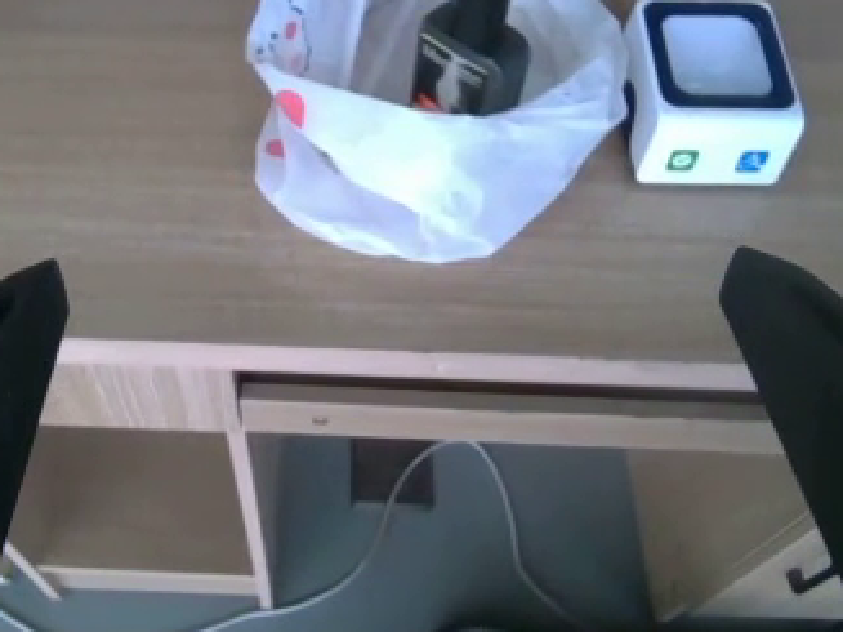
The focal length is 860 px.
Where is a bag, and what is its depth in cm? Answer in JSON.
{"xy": [406, 184], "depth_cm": 46.5}
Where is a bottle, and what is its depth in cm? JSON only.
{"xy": [470, 50], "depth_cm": 47.7}
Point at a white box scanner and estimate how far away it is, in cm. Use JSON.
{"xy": [715, 94], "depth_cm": 52.1}
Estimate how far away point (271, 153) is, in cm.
52.0
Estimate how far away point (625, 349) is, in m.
0.484
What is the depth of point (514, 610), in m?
1.092
